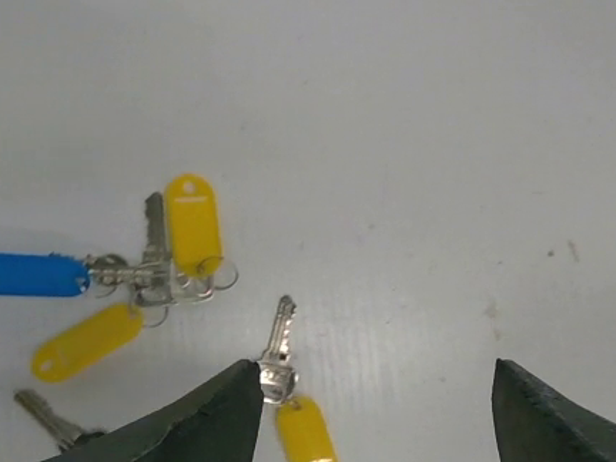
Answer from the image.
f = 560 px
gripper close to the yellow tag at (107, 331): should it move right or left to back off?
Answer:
right
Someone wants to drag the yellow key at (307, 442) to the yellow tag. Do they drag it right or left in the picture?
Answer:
left
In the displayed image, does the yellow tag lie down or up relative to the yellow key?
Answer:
up
